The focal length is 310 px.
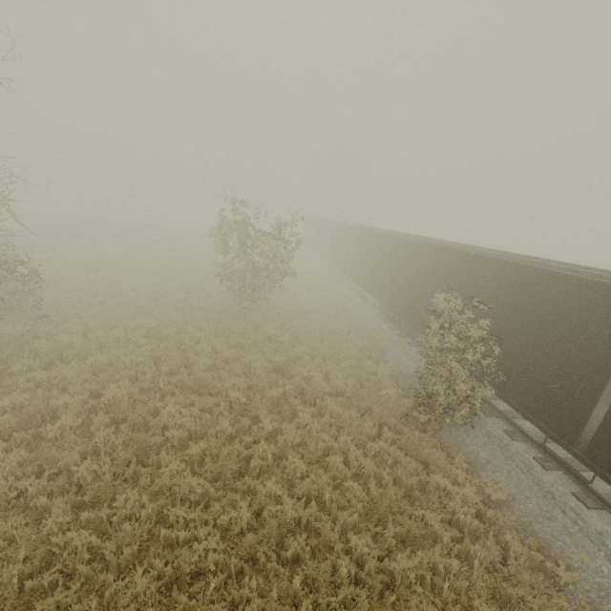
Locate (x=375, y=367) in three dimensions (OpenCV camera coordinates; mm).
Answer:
(2862, 2512, 12461)

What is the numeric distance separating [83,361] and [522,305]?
1286 cm

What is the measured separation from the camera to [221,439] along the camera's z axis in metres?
7.43

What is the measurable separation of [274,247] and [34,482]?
1213 cm

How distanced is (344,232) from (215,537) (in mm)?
23102

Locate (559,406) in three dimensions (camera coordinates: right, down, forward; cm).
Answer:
(588, 233, 706)

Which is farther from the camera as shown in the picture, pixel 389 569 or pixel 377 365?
pixel 377 365

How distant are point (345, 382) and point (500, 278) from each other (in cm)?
596

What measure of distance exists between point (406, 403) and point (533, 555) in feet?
14.5

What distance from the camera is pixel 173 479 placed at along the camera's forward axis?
223 inches

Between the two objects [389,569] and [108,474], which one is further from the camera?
[108,474]

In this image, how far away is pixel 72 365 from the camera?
8.30 m

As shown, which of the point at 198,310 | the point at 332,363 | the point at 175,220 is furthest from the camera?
the point at 175,220

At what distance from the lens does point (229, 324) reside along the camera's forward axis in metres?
13.5

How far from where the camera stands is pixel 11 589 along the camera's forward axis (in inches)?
162

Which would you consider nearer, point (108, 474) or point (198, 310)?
point (108, 474)

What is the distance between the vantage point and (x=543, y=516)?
21.4 ft

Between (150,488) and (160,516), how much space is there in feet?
1.76

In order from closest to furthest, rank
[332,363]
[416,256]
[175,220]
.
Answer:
1. [332,363]
2. [416,256]
3. [175,220]

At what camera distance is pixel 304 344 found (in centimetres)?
1325

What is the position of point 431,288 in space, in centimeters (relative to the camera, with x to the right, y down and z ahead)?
(517, -68, 1248)
